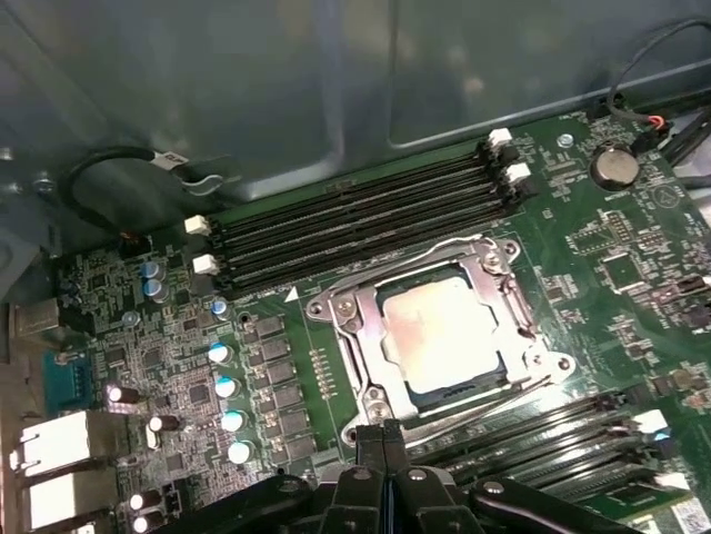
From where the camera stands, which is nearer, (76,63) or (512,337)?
(76,63)

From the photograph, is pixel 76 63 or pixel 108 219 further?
pixel 108 219

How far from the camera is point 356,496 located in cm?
9.7

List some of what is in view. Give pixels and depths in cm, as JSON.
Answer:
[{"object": "dull silver square cpu", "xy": [443, 328], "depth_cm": 18.6}, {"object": "thin silvery metal cpu cover", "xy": [360, 339], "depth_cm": 18.8}]

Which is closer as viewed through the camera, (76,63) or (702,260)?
(76,63)

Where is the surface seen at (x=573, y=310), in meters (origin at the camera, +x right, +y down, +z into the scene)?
(0.098, 0.018, 0.195)

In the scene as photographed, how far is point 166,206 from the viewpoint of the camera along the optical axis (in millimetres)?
203

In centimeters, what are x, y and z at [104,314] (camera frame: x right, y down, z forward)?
(-11.4, 2.0, 20.1)

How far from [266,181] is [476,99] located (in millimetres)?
106

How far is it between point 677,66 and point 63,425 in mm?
325

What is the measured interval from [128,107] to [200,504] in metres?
0.151

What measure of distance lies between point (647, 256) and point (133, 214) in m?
0.237

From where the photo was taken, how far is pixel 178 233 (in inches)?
8.42

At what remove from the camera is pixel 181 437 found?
0.181 meters

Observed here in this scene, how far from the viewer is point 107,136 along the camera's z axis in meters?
0.158

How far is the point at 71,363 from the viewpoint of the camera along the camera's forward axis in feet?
0.615

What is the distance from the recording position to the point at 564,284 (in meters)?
0.200

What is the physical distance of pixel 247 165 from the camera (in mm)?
199
